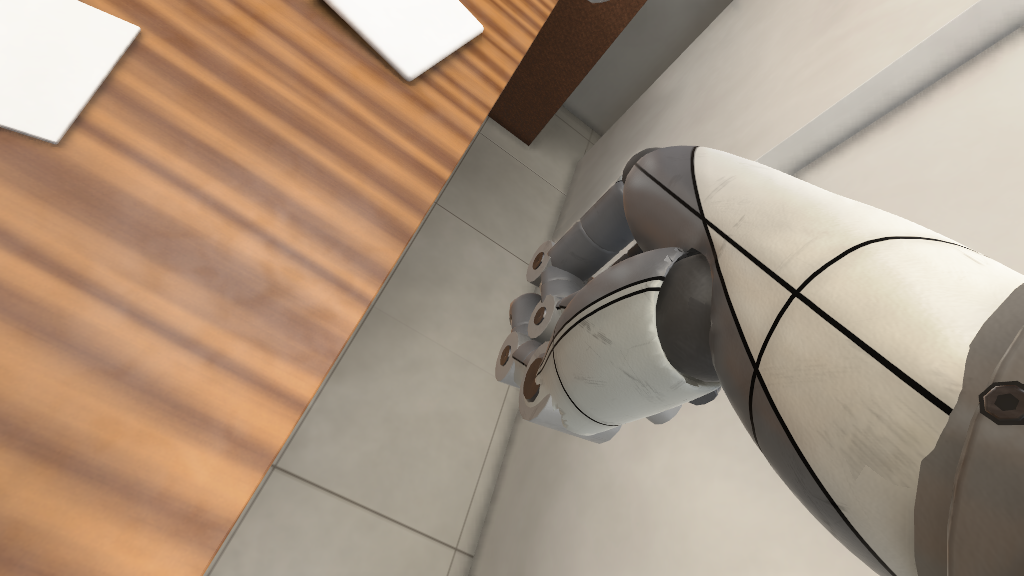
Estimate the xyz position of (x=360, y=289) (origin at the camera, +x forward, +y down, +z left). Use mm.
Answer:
(455, 1, 147)

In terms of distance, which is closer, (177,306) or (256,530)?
(177,306)

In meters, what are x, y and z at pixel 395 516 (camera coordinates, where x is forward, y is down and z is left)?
(1.068, 0.519, 0.265)

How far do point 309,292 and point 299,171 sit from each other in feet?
0.448

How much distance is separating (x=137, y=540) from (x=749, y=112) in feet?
3.818

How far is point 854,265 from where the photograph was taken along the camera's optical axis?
0.061 metres

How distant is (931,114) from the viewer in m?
0.691

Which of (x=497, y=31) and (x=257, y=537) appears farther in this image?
(x=257, y=537)

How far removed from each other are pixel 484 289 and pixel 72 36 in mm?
1147

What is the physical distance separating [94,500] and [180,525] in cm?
5.2

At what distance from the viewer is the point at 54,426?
301 millimetres

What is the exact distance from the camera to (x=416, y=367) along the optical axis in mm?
1257

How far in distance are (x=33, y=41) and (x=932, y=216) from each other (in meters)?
0.970

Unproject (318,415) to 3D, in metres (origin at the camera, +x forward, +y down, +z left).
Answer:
(1.078, 0.292, 0.444)

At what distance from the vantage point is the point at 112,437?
31.3cm

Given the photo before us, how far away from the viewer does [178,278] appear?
37.7 centimetres

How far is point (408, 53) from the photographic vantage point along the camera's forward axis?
62.6 cm

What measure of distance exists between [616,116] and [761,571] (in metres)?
2.028

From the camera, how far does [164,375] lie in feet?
1.126

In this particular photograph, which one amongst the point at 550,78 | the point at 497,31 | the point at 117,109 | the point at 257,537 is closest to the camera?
the point at 117,109

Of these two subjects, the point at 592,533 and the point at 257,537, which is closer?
the point at 592,533

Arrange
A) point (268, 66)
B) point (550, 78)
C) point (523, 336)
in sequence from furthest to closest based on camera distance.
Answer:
point (550, 78) → point (268, 66) → point (523, 336)

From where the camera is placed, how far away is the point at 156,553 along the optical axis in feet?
0.982
